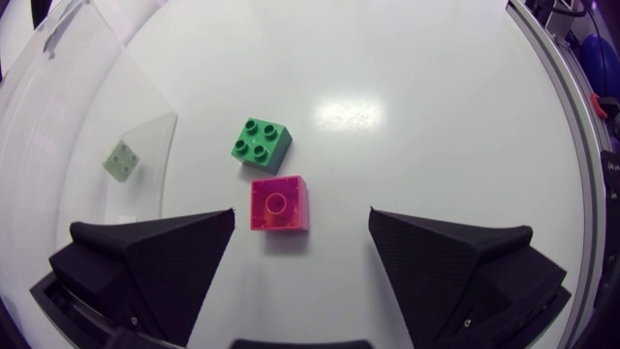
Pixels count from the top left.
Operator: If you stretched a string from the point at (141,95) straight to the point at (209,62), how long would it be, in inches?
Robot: 5.2in
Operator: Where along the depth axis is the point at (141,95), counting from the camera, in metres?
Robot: 0.259m
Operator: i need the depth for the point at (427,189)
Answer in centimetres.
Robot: 12.9cm
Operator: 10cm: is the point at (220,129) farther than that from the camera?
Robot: yes
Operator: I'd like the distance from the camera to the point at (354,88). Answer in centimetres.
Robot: 17.1cm
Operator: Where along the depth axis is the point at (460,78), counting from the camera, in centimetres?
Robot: 15.1cm
